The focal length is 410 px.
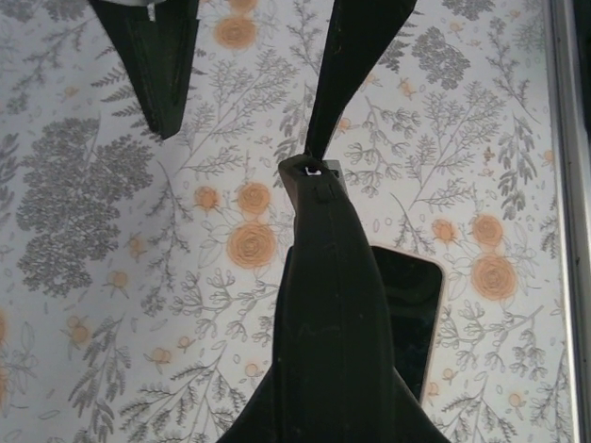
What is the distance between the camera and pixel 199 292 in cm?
32.4

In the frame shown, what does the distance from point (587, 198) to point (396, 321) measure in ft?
0.713

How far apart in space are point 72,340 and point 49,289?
0.044 m

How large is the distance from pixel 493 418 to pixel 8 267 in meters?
0.389

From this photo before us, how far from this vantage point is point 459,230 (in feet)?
1.127

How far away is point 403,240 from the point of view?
34.0 centimetres

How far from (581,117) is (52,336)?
500mm

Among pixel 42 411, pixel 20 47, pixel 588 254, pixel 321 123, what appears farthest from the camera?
pixel 20 47

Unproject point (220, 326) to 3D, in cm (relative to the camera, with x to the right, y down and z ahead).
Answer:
(-5.7, 8.0, 31.7)

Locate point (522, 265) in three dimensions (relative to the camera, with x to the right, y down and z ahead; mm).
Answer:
(195, 38, 335)

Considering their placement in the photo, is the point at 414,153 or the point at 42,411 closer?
the point at 42,411

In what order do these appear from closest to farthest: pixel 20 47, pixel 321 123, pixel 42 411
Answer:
1. pixel 321 123
2. pixel 42 411
3. pixel 20 47

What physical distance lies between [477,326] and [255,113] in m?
0.264

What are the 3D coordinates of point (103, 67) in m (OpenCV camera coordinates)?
(-0.176, -0.142, 0.385)

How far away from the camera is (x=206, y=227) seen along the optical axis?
340mm

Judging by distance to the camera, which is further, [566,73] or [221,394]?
[566,73]

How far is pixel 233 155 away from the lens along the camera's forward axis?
361mm

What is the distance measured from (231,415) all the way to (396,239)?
185 mm

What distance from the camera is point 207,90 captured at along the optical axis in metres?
0.380

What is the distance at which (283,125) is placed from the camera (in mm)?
370

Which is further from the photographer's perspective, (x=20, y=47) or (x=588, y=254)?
(x=20, y=47)

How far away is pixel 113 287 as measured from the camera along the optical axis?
1.064 feet

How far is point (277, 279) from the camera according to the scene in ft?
1.077
